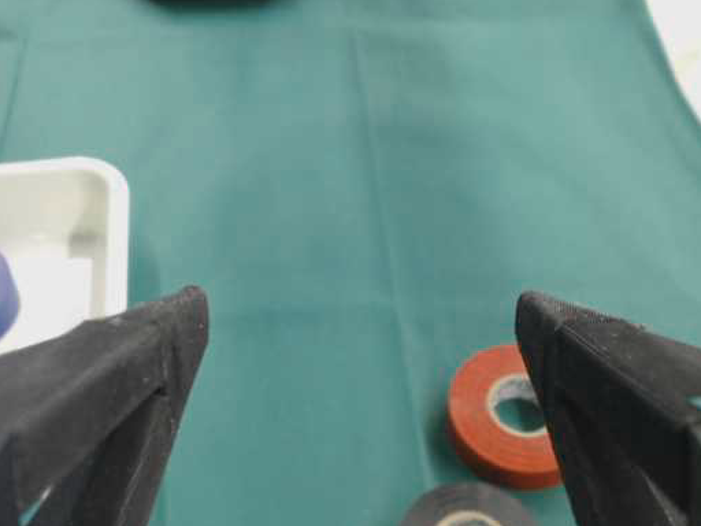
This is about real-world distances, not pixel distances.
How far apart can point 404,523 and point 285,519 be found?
5.8 centimetres

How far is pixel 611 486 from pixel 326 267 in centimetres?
38.1

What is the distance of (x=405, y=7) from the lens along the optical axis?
67.5 cm

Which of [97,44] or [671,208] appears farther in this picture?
[97,44]

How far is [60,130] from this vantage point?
1.896 ft

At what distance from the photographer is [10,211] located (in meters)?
0.505

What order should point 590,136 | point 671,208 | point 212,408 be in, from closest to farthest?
point 212,408 → point 671,208 → point 590,136

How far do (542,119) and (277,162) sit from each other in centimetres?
18.4

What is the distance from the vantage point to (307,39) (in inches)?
25.48

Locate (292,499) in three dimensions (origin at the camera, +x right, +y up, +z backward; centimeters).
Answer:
(-2.8, -11.3, -41.4)

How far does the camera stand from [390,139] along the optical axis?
578mm

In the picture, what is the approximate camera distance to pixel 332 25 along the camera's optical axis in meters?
0.658

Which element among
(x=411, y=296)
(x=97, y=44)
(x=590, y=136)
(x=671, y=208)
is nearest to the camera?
(x=411, y=296)

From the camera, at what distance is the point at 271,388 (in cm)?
45.3

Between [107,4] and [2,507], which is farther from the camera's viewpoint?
[107,4]

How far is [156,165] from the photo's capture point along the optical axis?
559 millimetres

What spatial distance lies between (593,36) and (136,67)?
0.339 metres

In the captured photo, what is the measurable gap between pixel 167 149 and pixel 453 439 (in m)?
0.273

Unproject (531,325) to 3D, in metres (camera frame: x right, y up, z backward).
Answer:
(0.033, -0.011, -0.157)

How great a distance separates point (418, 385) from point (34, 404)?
0.367 metres

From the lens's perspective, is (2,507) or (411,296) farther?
(411,296)

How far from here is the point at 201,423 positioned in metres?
0.439

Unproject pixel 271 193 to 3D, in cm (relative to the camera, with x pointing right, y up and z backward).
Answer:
(-4.9, 4.3, -54.4)
